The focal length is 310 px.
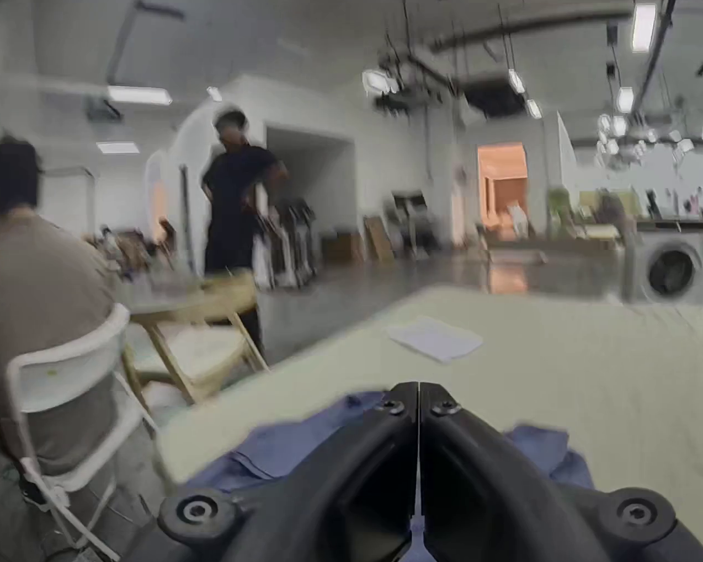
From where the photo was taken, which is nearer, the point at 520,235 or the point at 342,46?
the point at 520,235

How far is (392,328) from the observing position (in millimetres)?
885

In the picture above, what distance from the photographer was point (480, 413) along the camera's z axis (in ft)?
1.530

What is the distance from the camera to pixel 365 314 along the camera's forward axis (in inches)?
112.92

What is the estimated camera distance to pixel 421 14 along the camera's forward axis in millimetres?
4741

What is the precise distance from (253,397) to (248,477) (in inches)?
8.77

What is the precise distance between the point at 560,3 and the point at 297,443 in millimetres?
7350

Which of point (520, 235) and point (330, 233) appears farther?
point (330, 233)

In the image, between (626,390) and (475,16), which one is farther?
(475,16)

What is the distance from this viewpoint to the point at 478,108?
17.900 feet

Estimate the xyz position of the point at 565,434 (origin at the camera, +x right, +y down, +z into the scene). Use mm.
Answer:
(282, 226, 333)

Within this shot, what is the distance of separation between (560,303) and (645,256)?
1.206 meters

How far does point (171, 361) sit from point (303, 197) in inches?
237.83

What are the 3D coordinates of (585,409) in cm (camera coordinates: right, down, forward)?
(37.9, 23.4, 39.9)

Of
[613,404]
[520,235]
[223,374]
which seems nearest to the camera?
[613,404]

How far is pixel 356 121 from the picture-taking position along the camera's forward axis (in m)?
5.344

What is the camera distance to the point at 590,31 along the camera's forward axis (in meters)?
3.994

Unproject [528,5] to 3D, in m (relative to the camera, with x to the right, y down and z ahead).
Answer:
(3.167, -5.408, 3.722)

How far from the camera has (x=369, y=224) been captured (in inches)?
222.40

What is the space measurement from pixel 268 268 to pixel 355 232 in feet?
6.290

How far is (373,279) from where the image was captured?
4254mm

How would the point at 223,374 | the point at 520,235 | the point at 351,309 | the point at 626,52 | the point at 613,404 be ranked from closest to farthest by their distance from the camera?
the point at 613,404 → the point at 223,374 → the point at 520,235 → the point at 351,309 → the point at 626,52

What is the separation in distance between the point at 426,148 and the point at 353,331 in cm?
667.0
